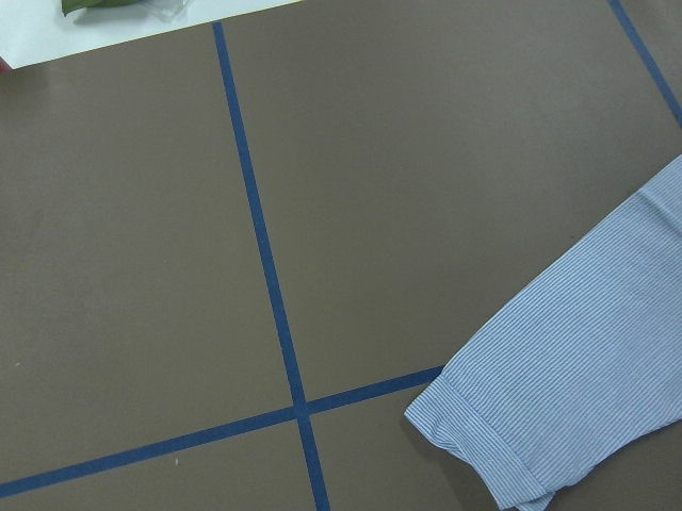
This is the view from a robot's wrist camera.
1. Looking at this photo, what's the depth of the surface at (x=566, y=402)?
It's about 377 mm away.
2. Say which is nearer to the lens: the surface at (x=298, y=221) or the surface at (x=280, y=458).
The surface at (x=280, y=458).
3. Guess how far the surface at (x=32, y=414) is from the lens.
The surface at (x=32, y=414) sits about 396 mm away.
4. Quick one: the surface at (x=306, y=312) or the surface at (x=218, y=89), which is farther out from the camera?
I think the surface at (x=218, y=89).
